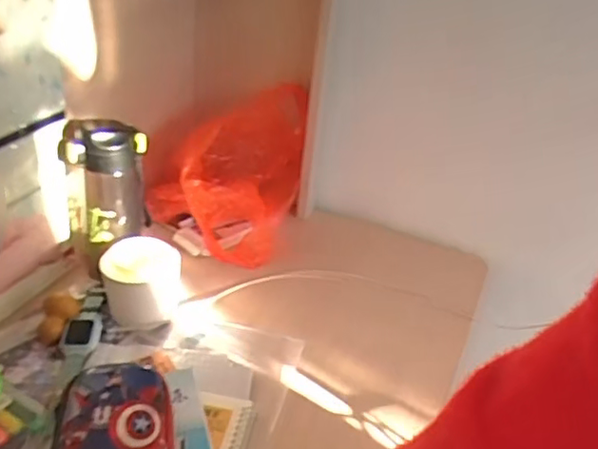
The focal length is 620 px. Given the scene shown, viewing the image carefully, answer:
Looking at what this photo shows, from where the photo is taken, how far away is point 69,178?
2.626 feet

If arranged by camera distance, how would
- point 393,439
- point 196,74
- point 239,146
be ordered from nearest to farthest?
point 393,439
point 239,146
point 196,74

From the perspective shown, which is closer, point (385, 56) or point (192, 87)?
point (385, 56)

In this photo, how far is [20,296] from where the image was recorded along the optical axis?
0.769 meters

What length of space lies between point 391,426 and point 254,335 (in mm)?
202

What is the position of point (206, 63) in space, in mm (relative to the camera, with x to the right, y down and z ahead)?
(-156, -273, 1055)

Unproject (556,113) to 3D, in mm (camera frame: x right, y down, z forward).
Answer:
(302, -130, 735)

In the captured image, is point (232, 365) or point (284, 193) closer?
point (232, 365)

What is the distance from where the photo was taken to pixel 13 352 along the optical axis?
28.84 inches

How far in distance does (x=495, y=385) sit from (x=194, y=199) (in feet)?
2.087

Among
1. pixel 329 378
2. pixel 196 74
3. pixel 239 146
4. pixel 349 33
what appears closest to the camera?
pixel 349 33

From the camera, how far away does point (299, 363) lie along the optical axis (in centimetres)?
74.7

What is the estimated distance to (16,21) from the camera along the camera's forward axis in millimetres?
654

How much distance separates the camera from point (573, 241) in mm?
992

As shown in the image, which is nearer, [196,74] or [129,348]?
[129,348]

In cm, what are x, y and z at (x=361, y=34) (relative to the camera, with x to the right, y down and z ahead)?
(5.9, -17.7, 58.4)

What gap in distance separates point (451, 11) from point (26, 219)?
0.561m

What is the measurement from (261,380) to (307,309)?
0.442 ft

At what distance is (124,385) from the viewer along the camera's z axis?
2.046 ft

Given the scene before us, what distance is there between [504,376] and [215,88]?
99.3cm

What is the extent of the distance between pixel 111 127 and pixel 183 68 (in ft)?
1.175

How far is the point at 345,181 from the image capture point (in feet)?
3.277

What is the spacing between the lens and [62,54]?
82.8cm
